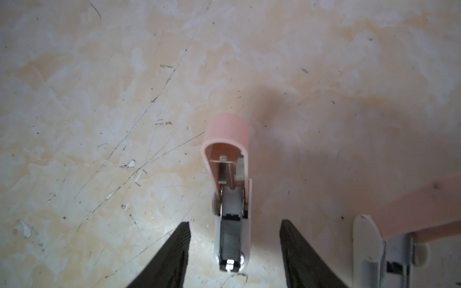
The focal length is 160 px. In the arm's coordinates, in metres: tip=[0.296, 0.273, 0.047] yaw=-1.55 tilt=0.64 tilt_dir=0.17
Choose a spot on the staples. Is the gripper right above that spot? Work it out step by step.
Staples: at (230, 237)
Going straight down, the gripper lands at: (235, 221)
Offset right in the image ≈ -0.003 m
Offset up in the image ≈ -0.010 m
Image right, in the arm's axes = (cos(yaw), sin(yaw)) = (cos(-1.55), sin(-1.55)) = (0.021, -1.000)
Image up, in the arm's axes = (-sin(yaw), cos(yaw)) = (1.000, 0.021)
Move = offset right × image right + offset up × image up = -0.003 × (0.021, -1.000) + (-0.010) × (1.000, 0.021) = (-0.010, 0.003) m
New position = tip + move = (0.296, 0.273) + (-0.010, 0.003) = (0.286, 0.276) m
Length of the move = √((-0.010)² + 0.003²) = 0.010 m
Lined up (within 0.02 m)? 0.010 < 0.02, so yes
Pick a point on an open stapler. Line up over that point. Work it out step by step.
Open stapler: at (230, 194)
Going straight down, the gripper lands at: (235, 221)
Offset right in the image ≈ -0.002 m
Offset up in the image ≈ 0.018 m
Image right, in the arm's axes = (cos(yaw), sin(yaw)) = (cos(-1.55), sin(-1.55)) = (0.021, -1.000)
Image up, in the arm's axes = (-sin(yaw), cos(yaw)) = (1.000, 0.021)
Move = offset right × image right + offset up × image up = -0.002 × (0.021, -1.000) + 0.018 × (1.000, 0.021) = (0.018, 0.002) m
New position = tip + move = (0.296, 0.273) + (0.018, 0.002) = (0.314, 0.275) m
Length of the move = √(0.018² + 0.002²) = 0.018 m
Lined up already (within 0.02 m)? 0.018 < 0.02, so yes
